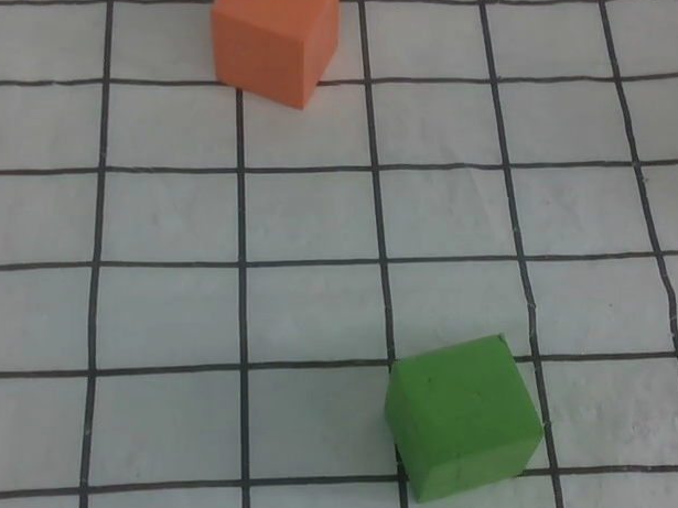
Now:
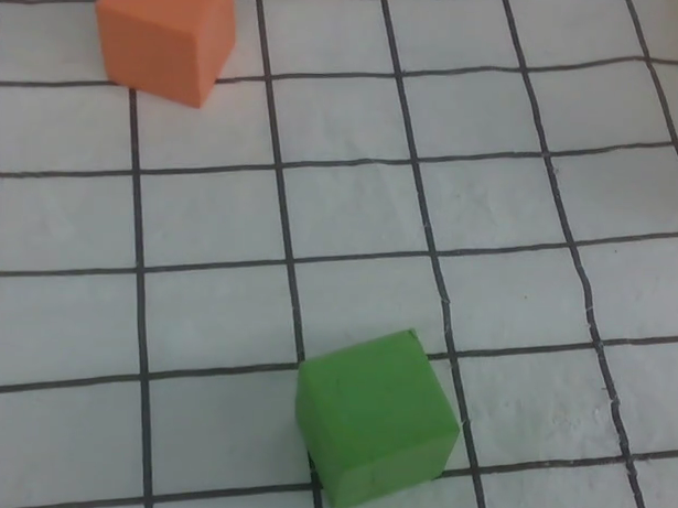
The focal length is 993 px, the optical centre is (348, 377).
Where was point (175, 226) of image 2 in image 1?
[277, 223]
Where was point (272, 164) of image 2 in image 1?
[369, 166]
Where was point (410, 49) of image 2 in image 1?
[506, 55]
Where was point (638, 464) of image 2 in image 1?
out of view
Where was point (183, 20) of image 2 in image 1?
[293, 27]
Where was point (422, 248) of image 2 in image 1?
[511, 253]
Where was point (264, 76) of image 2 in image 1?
[363, 80]
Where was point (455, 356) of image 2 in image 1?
[539, 359]
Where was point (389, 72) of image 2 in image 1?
[485, 78]
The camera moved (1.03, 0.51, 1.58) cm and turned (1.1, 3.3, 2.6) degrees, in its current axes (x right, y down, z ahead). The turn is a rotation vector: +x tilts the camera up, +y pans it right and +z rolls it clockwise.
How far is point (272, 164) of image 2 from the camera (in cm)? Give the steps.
Match in image 1: (369, 166)
Lens distortion: small
Corrected for the turn = (369, 166) rotated by (-1.1, -3.3, -2.6) degrees = (303, 186)
Shift in x = 303 - 272 = 31 px
Pixels from centre = 303 - 348 = -45 px
Depth = (focal length · move right - pixels from centre · move ahead) / shift = (993 · 1.03 - (-45) · 1.58) / 31 = (1022.79 - (-71.1)) / 31 = 1093.89 / 31 = 35.3 cm
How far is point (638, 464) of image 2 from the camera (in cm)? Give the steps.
Match in image 1: out of view, so can't triangulate
Depth by eye ≈ 31.2 cm
